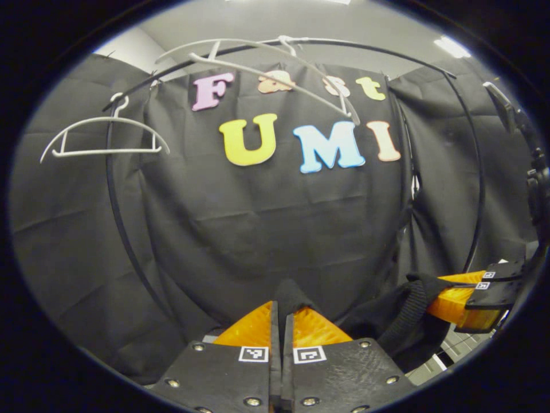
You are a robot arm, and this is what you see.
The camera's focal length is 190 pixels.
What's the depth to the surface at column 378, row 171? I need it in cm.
The surface at column 378, row 171 is at a depth of 86.3 cm.
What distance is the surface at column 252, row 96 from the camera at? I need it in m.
The depth of the surface at column 252, row 96 is 0.886 m.
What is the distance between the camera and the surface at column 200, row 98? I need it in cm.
Measured from the camera, the surface at column 200, row 98 is 88.8 cm away.
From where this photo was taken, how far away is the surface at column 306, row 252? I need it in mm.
The surface at column 306, row 252 has a depth from the camera of 872 mm.
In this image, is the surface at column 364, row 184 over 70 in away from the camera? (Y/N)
N
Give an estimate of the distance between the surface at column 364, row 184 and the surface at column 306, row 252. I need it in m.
The distance from the surface at column 364, row 184 to the surface at column 306, row 252 is 0.499 m.
